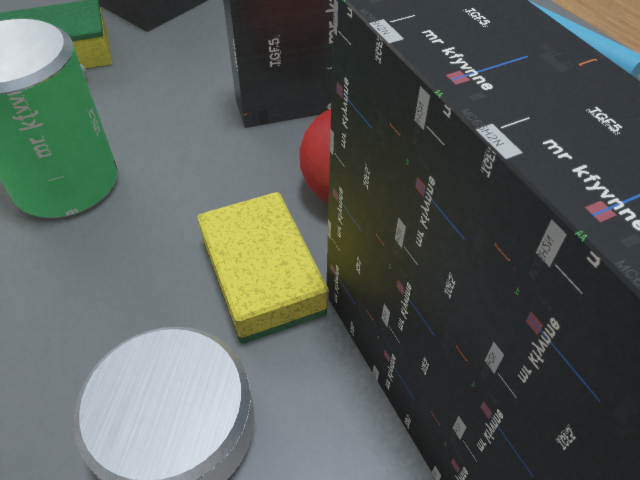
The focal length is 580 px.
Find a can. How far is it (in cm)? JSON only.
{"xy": [165, 409], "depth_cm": 27.9}
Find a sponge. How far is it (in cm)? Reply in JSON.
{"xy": [262, 267], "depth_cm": 34.2}
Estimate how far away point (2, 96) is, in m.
0.32
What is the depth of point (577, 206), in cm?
14.4
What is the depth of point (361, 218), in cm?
26.3
